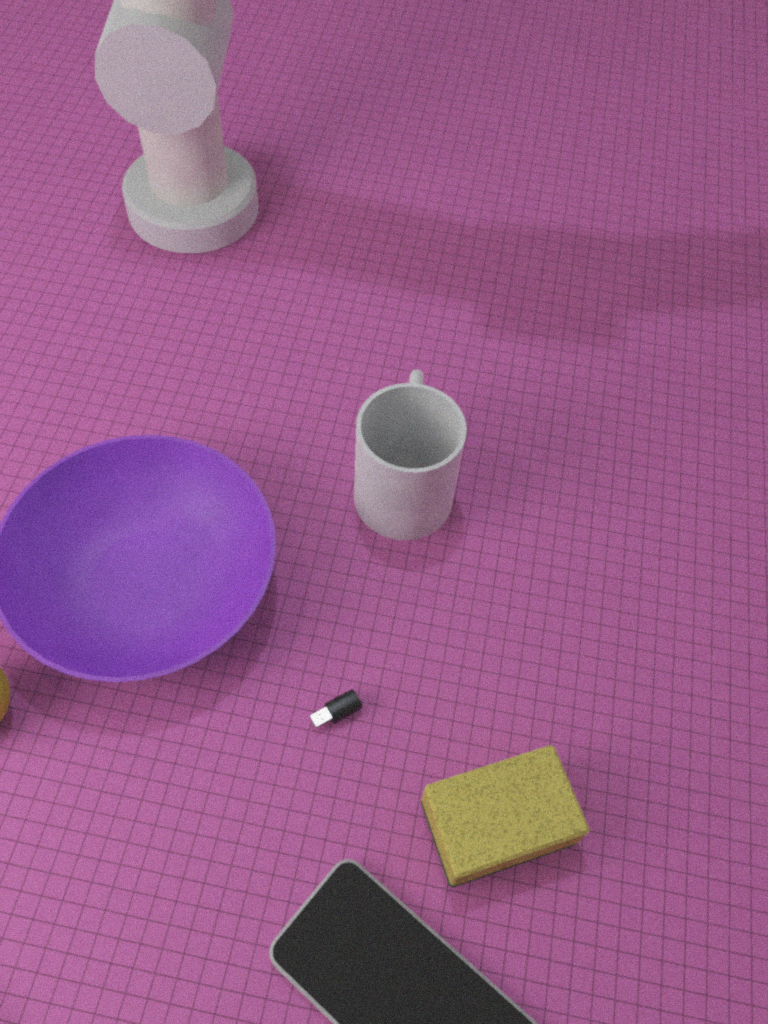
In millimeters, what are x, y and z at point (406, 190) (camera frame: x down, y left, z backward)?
(-310, -22, -896)

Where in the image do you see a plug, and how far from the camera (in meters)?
(337,709), 0.610 meters

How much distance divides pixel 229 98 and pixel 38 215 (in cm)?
24.2

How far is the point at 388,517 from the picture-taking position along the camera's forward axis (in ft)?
2.201

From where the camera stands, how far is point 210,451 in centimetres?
66.9

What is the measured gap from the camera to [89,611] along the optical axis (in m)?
0.648

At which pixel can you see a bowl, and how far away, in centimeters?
(134, 558), 67.2 centimeters

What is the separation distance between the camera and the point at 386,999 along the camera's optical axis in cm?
52.8

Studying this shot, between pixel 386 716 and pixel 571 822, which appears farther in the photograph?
pixel 386 716

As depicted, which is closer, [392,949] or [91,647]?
[392,949]

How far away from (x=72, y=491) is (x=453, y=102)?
590mm

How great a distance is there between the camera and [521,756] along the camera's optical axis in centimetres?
57.7

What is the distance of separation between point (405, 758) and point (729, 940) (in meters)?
0.222

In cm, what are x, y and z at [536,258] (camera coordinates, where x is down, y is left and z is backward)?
(-23.3, -14.0, -85.6)

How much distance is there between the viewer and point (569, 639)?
0.658m

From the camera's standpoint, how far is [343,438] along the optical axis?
0.740 m

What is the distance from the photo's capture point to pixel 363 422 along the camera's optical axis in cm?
65.2

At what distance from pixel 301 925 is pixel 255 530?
0.258 meters

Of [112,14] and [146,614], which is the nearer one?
[146,614]
